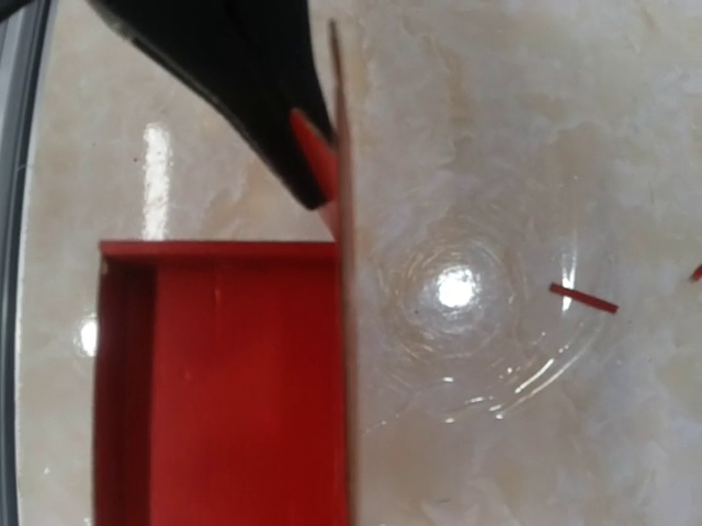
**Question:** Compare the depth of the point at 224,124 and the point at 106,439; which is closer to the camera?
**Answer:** the point at 106,439

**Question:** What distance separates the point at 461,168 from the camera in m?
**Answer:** 0.28 m

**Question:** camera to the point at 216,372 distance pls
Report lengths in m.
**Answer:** 0.19 m

